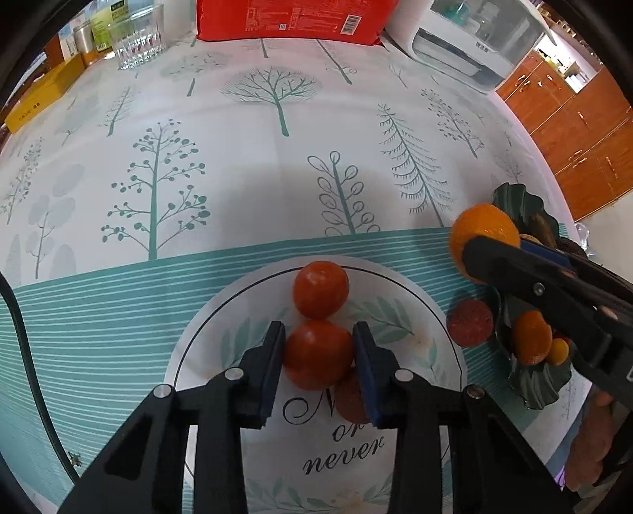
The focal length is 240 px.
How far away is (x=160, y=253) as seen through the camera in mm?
126

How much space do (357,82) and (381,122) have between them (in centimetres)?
7.7

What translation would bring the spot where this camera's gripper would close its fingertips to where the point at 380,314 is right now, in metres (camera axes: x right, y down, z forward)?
(0.041, -0.006, 0.014)

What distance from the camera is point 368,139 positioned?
0.611 ft

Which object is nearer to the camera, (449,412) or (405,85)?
(449,412)

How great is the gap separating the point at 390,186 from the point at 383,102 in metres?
0.122

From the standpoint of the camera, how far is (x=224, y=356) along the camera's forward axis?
0.393 feet

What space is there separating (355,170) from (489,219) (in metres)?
0.109

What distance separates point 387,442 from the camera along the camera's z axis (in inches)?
4.80

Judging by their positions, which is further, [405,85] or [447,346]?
[405,85]

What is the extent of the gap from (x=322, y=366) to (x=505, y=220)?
112 mm

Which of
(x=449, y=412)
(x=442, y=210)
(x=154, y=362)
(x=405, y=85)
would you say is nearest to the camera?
(x=449, y=412)

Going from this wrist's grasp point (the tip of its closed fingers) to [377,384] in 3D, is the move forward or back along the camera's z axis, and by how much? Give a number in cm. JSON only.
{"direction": "back", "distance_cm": 5.5}

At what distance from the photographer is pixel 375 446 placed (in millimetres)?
120

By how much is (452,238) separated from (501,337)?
0.318 ft

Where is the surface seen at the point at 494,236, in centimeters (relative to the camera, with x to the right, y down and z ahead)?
(8.2, -1.5, 8.9)

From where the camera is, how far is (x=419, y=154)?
0.196 m

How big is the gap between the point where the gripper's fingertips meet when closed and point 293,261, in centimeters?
4.3

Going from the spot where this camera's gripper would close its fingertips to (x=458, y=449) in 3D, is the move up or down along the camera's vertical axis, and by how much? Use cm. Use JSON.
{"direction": "down", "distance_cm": 2.3}

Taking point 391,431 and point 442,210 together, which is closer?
point 391,431

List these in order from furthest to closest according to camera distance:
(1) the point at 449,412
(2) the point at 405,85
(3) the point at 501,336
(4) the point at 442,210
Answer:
1. (2) the point at 405,85
2. (4) the point at 442,210
3. (3) the point at 501,336
4. (1) the point at 449,412

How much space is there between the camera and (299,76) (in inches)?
7.83

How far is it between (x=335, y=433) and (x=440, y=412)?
8.0 cm

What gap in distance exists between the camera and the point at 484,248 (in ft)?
0.274

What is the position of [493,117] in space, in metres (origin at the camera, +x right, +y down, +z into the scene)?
(0.332, -0.280, 0.294)

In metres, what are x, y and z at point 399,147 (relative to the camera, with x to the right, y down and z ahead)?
(0.077, -0.109, 0.192)

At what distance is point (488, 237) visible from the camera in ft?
0.278
